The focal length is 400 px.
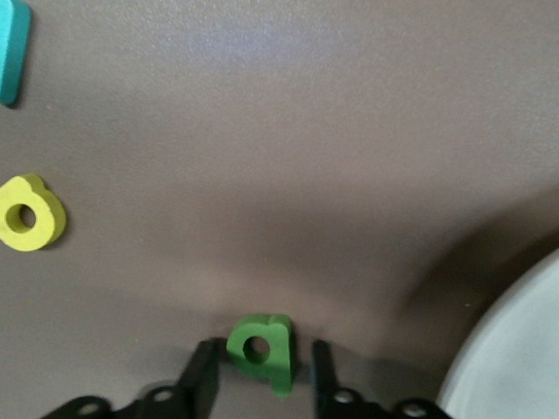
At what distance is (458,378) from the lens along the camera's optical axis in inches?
4.96

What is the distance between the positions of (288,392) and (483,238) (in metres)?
0.094

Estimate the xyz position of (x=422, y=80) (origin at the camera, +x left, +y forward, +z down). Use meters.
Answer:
(-0.048, 0.132, -0.043)

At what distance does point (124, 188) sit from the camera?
0.149 m

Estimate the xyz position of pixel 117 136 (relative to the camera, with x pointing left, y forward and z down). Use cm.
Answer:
(5.8, 14.5, -2.6)

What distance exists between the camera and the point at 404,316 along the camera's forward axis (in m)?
0.148

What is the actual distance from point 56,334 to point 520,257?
0.603 ft

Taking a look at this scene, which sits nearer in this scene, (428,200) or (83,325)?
(428,200)

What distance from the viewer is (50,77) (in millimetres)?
143

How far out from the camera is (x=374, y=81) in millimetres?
134

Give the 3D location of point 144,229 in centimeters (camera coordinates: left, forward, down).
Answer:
(5.1, 15.1, 0.7)

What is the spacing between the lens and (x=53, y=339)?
0.165 meters

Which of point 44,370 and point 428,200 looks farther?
point 44,370

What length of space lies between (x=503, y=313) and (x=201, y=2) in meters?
0.141

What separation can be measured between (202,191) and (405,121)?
2.98 inches

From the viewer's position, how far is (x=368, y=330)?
15.1 cm

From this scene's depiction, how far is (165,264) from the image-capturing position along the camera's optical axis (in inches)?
6.05

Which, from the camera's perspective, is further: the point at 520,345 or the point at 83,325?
the point at 83,325

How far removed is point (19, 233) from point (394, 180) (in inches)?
5.46

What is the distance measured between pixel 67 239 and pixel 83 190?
2.1cm

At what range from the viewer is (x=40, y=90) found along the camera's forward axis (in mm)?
145
